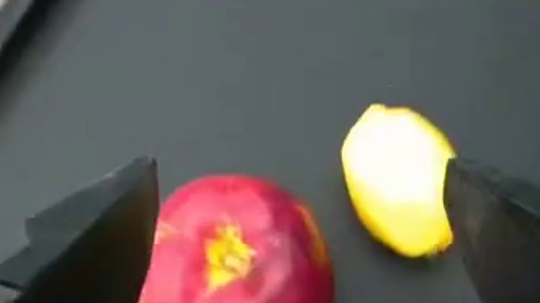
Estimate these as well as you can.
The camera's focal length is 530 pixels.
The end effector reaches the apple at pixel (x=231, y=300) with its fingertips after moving 1.8 centimeters left, 6.6 centimeters down and 4.4 centimeters forward.
